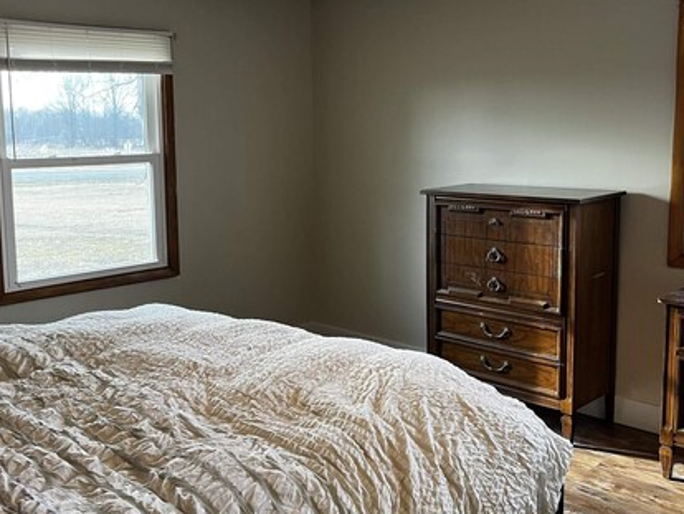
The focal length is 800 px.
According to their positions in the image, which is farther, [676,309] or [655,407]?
[655,407]

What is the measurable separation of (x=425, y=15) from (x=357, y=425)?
3.22 m

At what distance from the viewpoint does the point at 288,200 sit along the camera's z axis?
16.9ft

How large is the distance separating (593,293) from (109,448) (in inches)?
102

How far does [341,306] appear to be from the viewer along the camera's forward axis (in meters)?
5.28

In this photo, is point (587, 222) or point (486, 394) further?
point (587, 222)

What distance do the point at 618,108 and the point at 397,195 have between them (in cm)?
144

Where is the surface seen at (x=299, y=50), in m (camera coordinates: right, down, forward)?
(-0.27, -1.33, 5.10)

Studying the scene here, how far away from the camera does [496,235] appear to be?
3.80 meters

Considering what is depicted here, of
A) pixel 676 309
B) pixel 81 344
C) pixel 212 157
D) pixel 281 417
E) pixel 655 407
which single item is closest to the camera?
pixel 281 417

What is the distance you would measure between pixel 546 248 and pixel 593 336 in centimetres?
50

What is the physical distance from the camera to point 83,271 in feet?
13.6

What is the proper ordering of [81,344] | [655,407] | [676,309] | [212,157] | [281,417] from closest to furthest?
[281,417] → [81,344] → [676,309] → [655,407] → [212,157]

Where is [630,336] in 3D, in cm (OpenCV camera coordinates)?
(137, 38, 390)

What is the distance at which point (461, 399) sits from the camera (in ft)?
6.85

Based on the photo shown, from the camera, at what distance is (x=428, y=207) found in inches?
158

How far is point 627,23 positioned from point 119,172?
2638 mm

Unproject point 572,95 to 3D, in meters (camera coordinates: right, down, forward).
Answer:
(1.13, -0.80, 3.99)

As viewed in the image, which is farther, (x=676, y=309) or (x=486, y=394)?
(x=676, y=309)

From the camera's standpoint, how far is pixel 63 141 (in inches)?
157

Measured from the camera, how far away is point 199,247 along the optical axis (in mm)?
4652

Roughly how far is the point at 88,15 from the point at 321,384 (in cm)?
270

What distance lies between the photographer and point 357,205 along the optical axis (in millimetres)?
5062
